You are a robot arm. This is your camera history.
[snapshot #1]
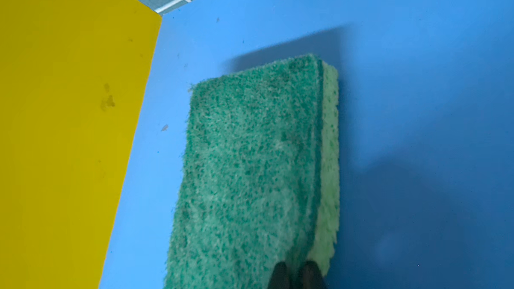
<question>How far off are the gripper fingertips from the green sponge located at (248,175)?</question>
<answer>35 millimeters</answer>
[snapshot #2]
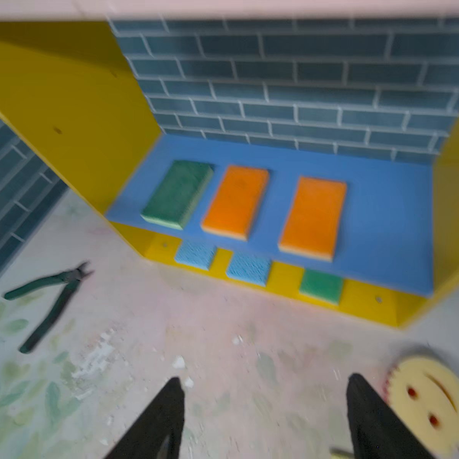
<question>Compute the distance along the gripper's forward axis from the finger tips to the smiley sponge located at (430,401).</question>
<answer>150 millimeters</answer>
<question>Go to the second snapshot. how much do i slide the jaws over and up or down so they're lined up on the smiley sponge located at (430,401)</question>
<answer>right 224 millimeters, down 241 millimeters</answer>
